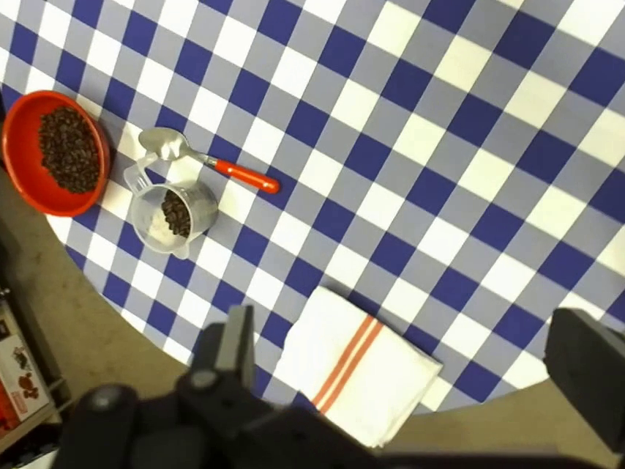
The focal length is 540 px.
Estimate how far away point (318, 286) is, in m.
0.661
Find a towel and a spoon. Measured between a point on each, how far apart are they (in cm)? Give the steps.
Towel: at (357, 368), depth ≈ 64.9 cm
Spoon: at (162, 140), depth ≈ 66.8 cm
Gap in the image plane ≈ 37.0 cm
Depth gap = 66.8 - 64.9 = 1.9 cm
Straight-line distance = √(gap in the image plane² + depth gap²) = √(37.0² + 1.9²) = 37.0 cm
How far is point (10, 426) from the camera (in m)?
1.602
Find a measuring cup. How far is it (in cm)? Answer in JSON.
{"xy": [146, 215], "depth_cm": 67.5}
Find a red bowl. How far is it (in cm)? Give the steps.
Pixel: (45, 195)
Edge pixels: (17, 190), (90, 116)
Span in pixels = √((90 - 17)² + (190 - 116)²) = 104 px
Actual span ≈ 14.5 cm
Depth = focal length × actual span / span in pixels = 540 × 14.5 / 104 = 75.3 cm
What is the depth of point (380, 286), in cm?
64.4
